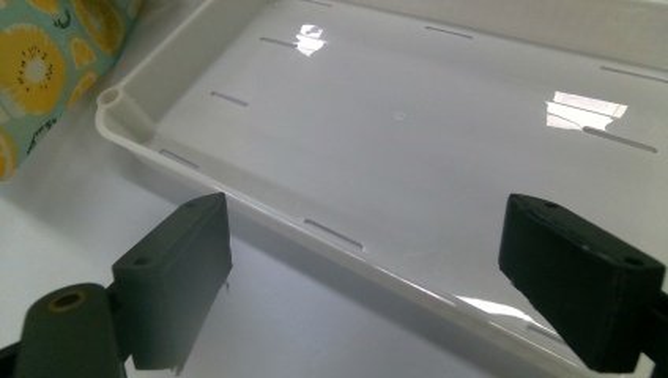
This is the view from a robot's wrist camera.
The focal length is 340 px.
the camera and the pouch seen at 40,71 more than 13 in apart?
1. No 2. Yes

1

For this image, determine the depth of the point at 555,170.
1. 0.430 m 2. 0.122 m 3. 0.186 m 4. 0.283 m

3

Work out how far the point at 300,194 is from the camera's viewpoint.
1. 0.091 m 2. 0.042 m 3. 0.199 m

3

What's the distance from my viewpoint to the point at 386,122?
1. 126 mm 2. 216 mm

2

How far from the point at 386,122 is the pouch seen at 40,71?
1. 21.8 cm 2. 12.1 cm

1

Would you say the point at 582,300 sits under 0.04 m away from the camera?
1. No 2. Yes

1

